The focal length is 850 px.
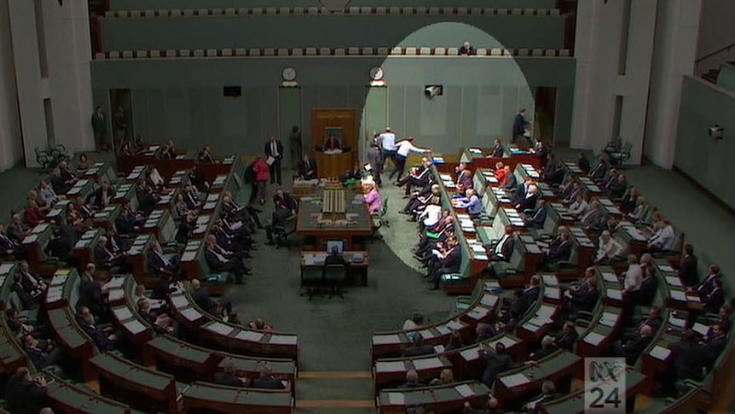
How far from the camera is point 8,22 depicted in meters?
22.3

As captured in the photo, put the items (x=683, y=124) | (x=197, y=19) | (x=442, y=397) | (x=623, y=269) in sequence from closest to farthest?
(x=442, y=397)
(x=623, y=269)
(x=683, y=124)
(x=197, y=19)

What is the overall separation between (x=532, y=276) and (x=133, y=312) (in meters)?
7.07

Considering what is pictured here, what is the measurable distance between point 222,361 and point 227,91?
14361mm

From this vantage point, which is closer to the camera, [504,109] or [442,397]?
[442,397]

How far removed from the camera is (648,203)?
1858 cm

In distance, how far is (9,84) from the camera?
73.6ft

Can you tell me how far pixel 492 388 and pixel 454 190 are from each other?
909 cm

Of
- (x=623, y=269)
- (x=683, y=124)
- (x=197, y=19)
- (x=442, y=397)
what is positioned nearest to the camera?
(x=442, y=397)

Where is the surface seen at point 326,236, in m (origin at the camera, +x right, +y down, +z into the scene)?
(-0.83, 0.61, 17.50)

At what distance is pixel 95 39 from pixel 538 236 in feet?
48.0

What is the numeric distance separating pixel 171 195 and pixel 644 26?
1263 centimetres

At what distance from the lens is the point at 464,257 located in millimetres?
16641

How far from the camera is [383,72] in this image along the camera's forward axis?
986 inches

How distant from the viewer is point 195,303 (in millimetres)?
14156

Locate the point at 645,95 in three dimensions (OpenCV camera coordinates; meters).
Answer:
(7.30, -2.94, 22.45)

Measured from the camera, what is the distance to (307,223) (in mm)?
17844

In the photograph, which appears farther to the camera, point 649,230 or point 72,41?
point 72,41

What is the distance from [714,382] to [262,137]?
16676mm

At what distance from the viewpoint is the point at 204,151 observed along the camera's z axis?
902 inches

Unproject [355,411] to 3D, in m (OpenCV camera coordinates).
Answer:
(-0.18, 2.90, 12.17)

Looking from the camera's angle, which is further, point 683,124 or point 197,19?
point 197,19

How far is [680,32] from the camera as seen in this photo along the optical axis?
21078 millimetres
